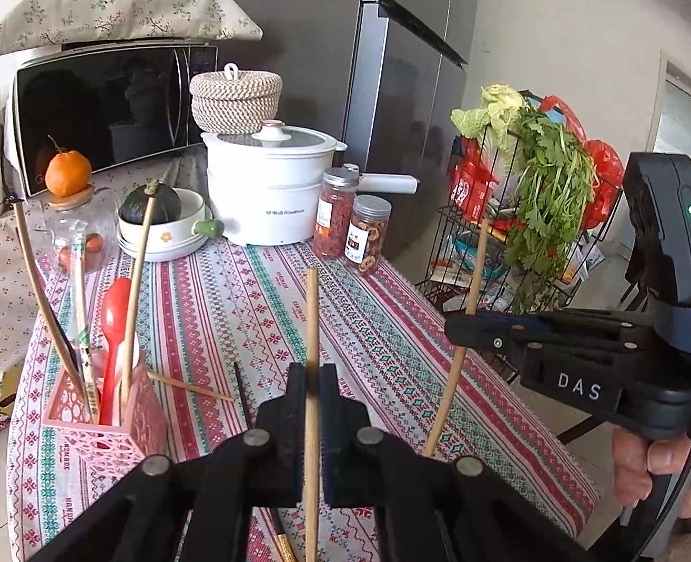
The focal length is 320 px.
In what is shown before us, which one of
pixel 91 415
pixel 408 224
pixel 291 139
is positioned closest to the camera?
pixel 91 415

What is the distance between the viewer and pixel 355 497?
62mm

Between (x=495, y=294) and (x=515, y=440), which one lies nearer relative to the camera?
(x=515, y=440)

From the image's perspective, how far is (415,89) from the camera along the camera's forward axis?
2.499 feet

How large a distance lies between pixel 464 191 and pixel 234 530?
60.0 centimetres

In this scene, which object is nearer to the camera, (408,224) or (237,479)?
(237,479)

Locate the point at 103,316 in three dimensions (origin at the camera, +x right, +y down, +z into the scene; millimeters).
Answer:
(-156, 22, 166)

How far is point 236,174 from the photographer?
1.495ft

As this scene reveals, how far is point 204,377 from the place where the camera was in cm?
31.6

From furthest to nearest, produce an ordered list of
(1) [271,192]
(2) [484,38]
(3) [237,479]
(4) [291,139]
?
(2) [484,38] > (4) [291,139] > (1) [271,192] > (3) [237,479]

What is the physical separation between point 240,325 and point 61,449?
0.269 m

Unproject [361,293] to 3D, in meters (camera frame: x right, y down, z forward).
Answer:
(0.024, 0.019, 0.492)

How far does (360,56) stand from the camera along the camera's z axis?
23.12 inches

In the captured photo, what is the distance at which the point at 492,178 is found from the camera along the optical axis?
49.8cm

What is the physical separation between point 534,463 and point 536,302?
10.17 inches

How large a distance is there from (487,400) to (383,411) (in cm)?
13.3

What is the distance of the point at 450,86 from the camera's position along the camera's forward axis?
99.9 centimetres

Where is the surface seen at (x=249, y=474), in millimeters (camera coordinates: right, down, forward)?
(-21, 44, 61)

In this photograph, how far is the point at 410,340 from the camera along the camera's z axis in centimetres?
42.2

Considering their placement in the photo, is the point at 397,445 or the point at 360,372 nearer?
the point at 397,445

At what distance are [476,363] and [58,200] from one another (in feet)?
2.146

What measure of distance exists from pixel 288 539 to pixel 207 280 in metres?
0.368

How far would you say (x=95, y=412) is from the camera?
0.185m
